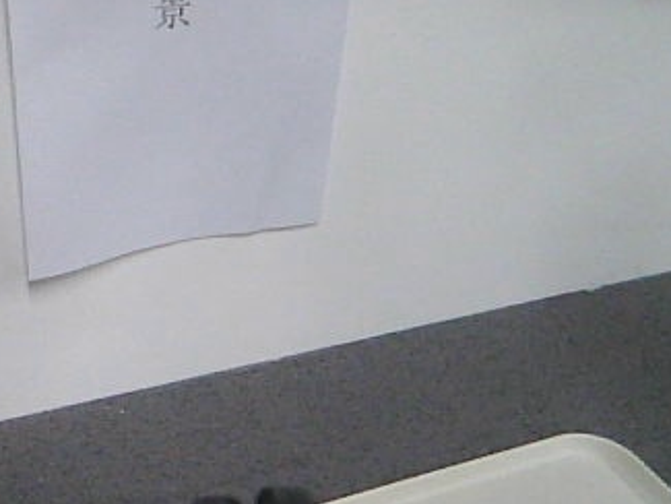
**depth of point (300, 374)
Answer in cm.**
Roughly 74.5 cm from the viewpoint.

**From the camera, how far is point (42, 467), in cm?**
I'd estimate 64.4 cm.

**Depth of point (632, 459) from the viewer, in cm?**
I'd say 66.9 cm.

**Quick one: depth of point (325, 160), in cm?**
Approximately 68.7 cm.

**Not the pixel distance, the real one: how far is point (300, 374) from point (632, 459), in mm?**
Approximately 230 mm.

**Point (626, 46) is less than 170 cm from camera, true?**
Yep

